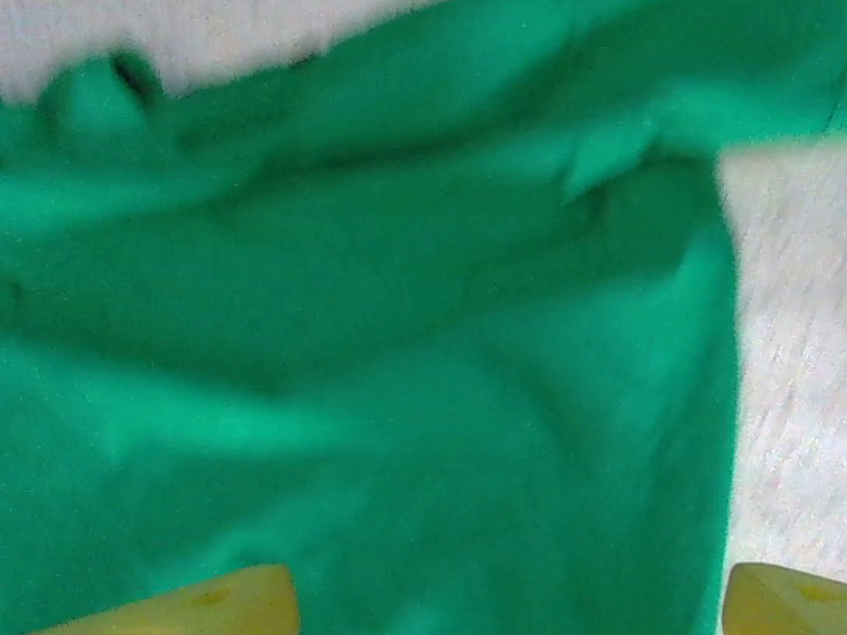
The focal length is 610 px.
Input: What distance is the t-shirt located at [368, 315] from the camera at? Answer in a sentence.
Output: It's about 30.1 centimeters away.
Input: By how much, and which way, is the t-shirt off to the side of the gripper? Tell me briefly.
Output: 6.8 centimeters left.
